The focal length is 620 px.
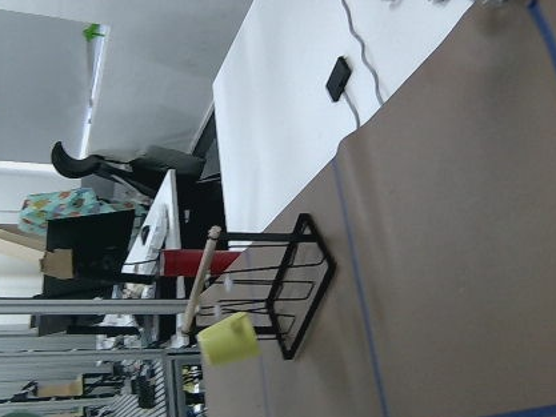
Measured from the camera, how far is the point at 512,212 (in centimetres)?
60.8

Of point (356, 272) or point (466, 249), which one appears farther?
point (356, 272)

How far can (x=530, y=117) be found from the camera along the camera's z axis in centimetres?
58.9

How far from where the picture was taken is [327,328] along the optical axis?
0.923 metres

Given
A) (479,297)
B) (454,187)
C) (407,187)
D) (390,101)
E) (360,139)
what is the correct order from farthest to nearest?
(360,139), (390,101), (407,187), (454,187), (479,297)

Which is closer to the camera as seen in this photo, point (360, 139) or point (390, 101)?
point (390, 101)

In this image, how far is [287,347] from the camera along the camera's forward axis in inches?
40.15

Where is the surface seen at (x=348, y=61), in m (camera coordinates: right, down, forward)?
(0.110, -0.229, 0.969)

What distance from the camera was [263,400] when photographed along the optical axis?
42.89 inches

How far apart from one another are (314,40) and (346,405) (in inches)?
23.77

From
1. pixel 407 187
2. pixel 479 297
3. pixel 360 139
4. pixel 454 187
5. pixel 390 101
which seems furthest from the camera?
pixel 360 139

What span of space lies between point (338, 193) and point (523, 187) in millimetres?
366

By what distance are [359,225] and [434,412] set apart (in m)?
0.273

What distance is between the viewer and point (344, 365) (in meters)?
0.879

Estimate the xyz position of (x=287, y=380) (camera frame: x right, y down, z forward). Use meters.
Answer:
(0.015, 0.286, 1.022)

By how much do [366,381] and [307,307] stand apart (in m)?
0.176

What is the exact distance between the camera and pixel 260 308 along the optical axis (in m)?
1.095

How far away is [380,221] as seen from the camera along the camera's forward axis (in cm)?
83.3

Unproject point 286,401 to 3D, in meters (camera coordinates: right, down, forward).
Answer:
(0.013, 0.321, 1.022)

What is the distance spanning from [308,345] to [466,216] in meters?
0.393

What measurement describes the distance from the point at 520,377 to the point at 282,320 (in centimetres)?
49.7

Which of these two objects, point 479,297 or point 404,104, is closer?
point 479,297

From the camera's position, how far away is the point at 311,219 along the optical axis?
38.69 inches
